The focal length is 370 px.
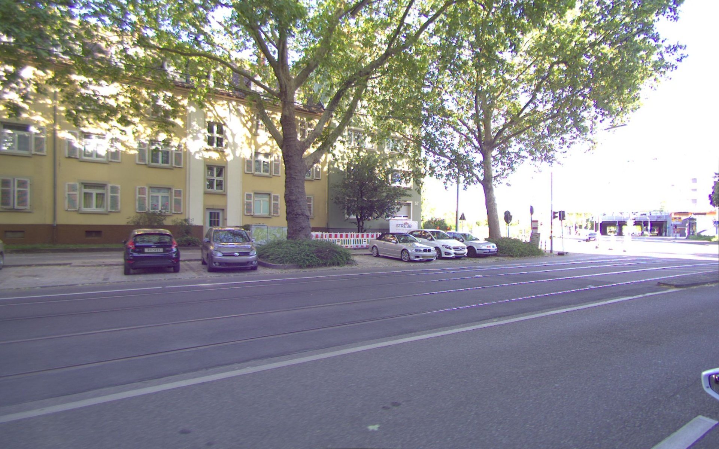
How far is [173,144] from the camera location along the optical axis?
79.7ft

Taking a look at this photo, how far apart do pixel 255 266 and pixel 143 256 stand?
3860mm

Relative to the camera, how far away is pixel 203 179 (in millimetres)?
25340

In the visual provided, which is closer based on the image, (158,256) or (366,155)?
(158,256)

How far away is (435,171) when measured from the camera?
26.1 m

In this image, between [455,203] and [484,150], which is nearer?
[484,150]

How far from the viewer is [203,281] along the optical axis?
10.0m

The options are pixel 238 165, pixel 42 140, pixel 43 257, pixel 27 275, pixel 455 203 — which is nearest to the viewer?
pixel 27 275

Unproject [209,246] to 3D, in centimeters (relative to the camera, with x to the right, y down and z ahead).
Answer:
(-542, 65, 1308)

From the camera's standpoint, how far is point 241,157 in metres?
26.7

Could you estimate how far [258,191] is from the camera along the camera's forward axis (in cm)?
2737

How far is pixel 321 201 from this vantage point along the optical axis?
30.2 m

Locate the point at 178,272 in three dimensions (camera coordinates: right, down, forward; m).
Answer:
(-6.35, 1.50, 12.73)

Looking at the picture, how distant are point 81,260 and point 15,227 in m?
9.74

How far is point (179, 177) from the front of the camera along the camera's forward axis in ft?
80.3

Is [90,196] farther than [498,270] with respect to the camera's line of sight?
Yes

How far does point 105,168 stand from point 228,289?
19.1m

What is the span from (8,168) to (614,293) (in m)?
27.8

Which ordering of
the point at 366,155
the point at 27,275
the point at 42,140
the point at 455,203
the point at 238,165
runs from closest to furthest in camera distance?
the point at 27,275 < the point at 42,140 < the point at 238,165 < the point at 366,155 < the point at 455,203

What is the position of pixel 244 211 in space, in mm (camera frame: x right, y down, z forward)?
(-8535, -1123, 26767)

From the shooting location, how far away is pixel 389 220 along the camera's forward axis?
32.1m

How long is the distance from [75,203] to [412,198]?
82.8 feet

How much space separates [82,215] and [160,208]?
13.5ft
